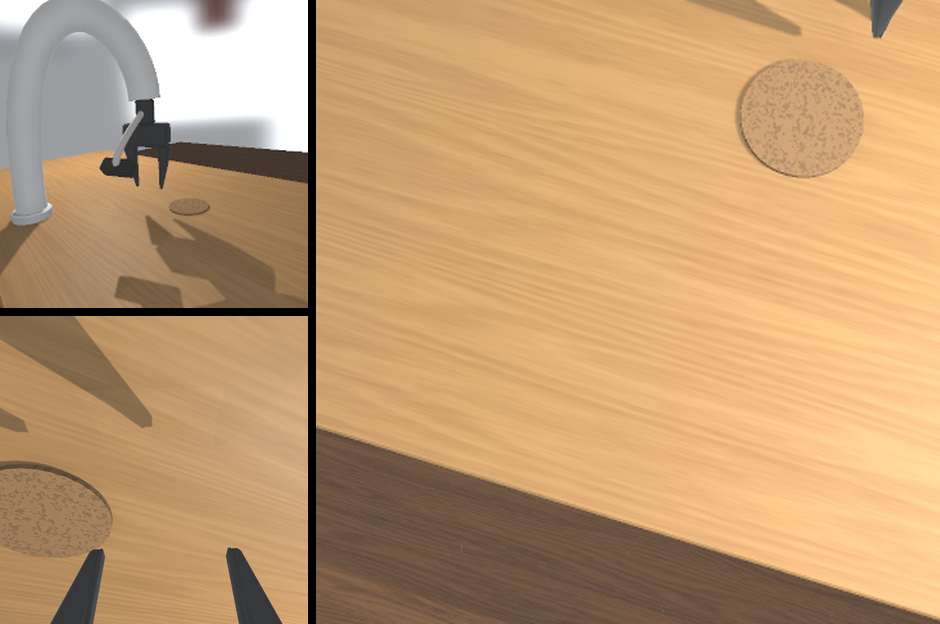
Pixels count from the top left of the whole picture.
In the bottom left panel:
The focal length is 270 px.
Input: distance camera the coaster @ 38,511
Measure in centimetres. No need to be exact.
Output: 18 centimetres, roughly.
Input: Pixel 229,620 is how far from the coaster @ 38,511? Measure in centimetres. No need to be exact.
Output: About 26 centimetres, straight-line.
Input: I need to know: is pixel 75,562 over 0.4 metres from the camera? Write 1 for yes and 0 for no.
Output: 0
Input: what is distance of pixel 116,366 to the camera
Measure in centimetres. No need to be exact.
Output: Somewhere near 12 centimetres.
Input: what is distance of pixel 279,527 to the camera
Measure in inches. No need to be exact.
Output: 8 inches from the camera.
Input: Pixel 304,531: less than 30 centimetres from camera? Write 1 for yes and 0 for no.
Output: 1
